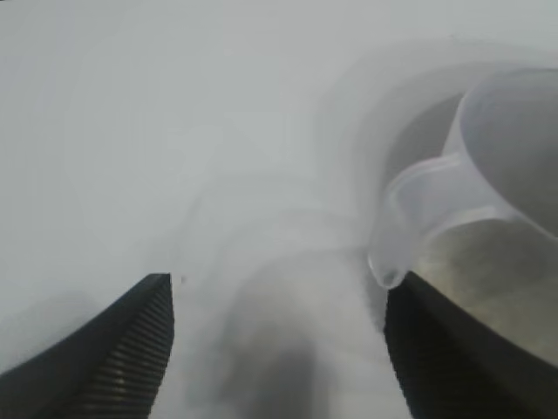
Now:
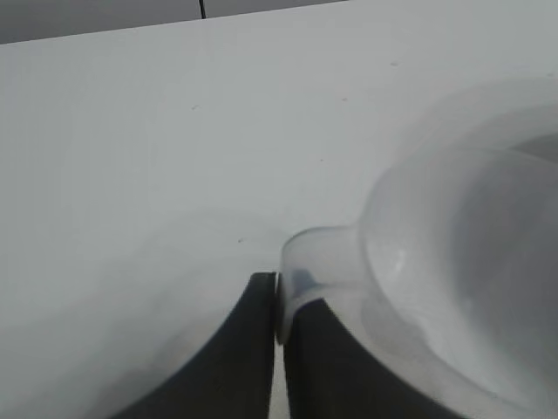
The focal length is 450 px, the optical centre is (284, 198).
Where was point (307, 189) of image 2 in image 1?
[217, 176]
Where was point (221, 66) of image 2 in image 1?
[98, 44]
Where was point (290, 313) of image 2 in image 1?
on the gripper
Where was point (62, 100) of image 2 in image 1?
out of view
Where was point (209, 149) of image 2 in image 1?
[92, 140]
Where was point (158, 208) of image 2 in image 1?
[29, 217]
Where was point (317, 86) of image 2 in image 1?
[216, 61]
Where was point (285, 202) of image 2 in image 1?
[193, 193]
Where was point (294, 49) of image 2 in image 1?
[184, 22]
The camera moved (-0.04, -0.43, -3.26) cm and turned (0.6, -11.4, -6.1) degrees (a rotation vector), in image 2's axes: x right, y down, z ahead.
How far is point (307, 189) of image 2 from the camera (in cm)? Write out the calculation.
In image 1: (217, 176)
Lens distortion: small
Corrected for the turn = (217, 176) rotated by (-0.6, 11.4, 6.1) degrees = (309, 179)
Disparity in y = 179 - 189 = -10 px
Pixels from centre = 179 - 198 = -19 px
Depth = (focal length * move down - pixels from centre * move ahead) / disparity = (450 * (-0.43) - (-19) * (-3.26)) / (-10) = (-193.5 - 61.94) / (-10) = -255.44 / (-10) = 25.5 cm
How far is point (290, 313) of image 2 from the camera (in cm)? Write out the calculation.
In image 1: it moves with the camera, so can't triangulate
Depth by eye ~ 9.8 cm
